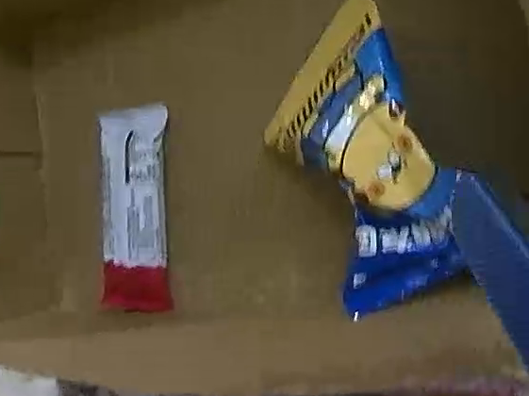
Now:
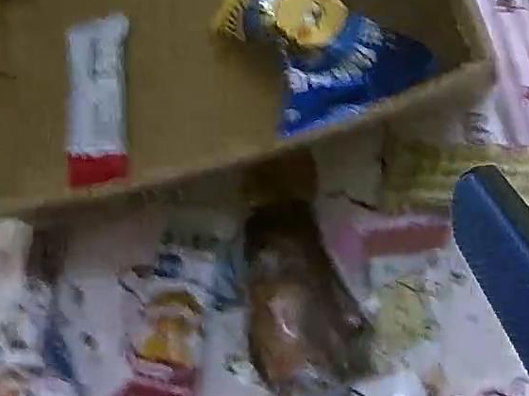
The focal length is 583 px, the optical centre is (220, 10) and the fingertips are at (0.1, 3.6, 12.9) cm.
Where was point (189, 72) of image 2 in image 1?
[238, 186]
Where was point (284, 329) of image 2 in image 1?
out of view
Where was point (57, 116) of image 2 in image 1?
[88, 213]
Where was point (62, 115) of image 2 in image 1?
[94, 214]
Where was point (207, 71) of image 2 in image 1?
[260, 188]
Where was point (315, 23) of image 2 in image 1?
[392, 177]
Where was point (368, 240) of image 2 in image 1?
out of view
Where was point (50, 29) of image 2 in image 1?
[80, 110]
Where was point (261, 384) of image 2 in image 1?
out of view
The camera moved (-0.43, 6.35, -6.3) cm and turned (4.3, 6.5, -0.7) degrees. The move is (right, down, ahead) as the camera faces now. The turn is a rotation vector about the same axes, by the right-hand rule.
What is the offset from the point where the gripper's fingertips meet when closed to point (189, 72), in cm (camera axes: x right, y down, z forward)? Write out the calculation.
Match in image 1: (238, 186)
Lens distortion: small
Corrected for the turn = (238, 186) rotated by (-4.3, -6.5, 0.7) degrees = (169, 235)
Disparity in y = 235 − 72 = 163 px
Pixels from centre = 235 − 10 = 225 px
Depth = (focal length × move down − pixels from centre × move ahead) / disparity = (583 × 6.35 − 225 × (-6.3)) / 163 = (3702.05 − (-1417.5)) / 163 = 5119.55 / 163 = 31.4 cm
Right of the camera = (x − centre x) × depth / focal length = (189 − 220) × 31.4 / 583 = -1.7 cm
Down from the camera = (y − centre y) × depth / focal length = (72 − 10) × 31.4 / 583 = 3.3 cm
From the fingertips = (right, down, depth) − fingertips = (-1.7, 3.3, 31.4) − (0.1, 3.6, 12.9) = (-1.8, -0.3, 18.5) cm
Would the fingertips close on that exact spot? no
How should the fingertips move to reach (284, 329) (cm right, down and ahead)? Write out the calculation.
Match in image 1: out of view, so can't triangulate
Depth ≈ 20.0 cm
Right of the camera ≈ 2.5 cm
Down from the camera ≈ 12.3 cm
From the fingertips = (right, down, depth) − fingertips = (2.5, 12.3, 20.0) − (0.1, 3.6, 12.9) = (2.4, 8.7, 7.1) cm
Would the fingertips close on that exact spot? no
